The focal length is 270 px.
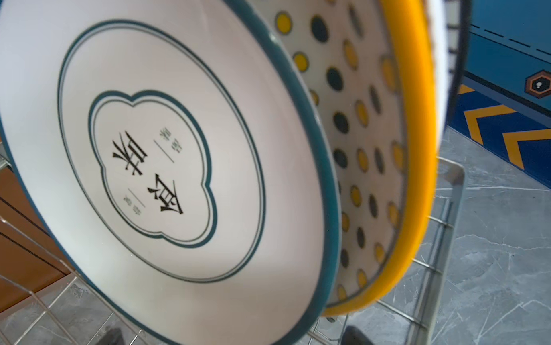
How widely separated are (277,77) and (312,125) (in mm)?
15

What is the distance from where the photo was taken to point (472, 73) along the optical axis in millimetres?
650

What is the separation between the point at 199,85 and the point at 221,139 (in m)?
0.019

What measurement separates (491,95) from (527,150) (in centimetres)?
12.3

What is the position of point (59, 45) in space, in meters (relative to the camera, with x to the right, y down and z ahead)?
(-0.090, -0.050, 0.103)

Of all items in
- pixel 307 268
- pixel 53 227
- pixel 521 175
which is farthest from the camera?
pixel 521 175

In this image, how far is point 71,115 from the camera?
0.121 meters

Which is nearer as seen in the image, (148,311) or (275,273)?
(275,273)

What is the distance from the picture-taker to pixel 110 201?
5.43 inches

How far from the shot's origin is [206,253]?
12.6 cm

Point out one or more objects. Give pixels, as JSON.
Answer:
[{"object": "dotted plate", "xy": [357, 119]}]

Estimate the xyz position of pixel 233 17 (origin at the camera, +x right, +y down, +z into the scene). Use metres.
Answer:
(-0.012, -0.038, 0.073)

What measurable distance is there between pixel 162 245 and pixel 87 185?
0.055 meters

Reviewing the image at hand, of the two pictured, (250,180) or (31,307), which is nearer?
(250,180)

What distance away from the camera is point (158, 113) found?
0.105 metres

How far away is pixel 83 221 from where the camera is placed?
0.488 ft

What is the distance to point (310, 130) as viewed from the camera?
0.076 m

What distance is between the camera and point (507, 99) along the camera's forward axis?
62.2 centimetres
